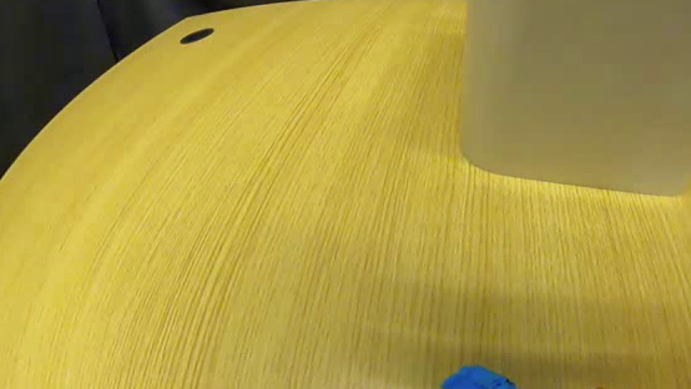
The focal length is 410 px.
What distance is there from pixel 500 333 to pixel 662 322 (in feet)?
0.276

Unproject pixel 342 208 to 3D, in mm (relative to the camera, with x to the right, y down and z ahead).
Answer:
(-2, 9, 220)

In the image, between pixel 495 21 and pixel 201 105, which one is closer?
pixel 495 21

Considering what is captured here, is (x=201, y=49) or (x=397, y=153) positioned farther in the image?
(x=201, y=49)

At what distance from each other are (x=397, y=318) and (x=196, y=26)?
57.7 cm

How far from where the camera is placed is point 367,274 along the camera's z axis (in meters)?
0.187

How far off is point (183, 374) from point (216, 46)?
0.411 metres

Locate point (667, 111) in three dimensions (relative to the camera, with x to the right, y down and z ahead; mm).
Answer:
(154, -55, 148)

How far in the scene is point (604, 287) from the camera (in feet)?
0.514

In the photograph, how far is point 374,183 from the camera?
9.09 inches

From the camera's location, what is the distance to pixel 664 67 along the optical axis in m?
0.132

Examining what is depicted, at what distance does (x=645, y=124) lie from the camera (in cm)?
15.8

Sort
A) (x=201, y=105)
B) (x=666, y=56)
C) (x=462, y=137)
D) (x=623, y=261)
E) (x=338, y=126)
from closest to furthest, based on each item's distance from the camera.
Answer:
(x=666, y=56) < (x=623, y=261) < (x=462, y=137) < (x=338, y=126) < (x=201, y=105)

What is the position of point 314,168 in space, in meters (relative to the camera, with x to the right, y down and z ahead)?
(-0.019, -0.018, 0.248)

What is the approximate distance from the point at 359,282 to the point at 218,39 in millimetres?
429

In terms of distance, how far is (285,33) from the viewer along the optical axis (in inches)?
17.23

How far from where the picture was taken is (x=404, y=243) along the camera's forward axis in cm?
19.7

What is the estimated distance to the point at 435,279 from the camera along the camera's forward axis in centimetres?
17.9

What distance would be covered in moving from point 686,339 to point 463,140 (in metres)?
0.178

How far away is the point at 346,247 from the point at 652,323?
159 mm

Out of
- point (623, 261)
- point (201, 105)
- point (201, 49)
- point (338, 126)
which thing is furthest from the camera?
point (201, 49)

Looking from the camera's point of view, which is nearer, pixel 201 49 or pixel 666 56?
pixel 666 56

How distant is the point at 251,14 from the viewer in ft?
1.740
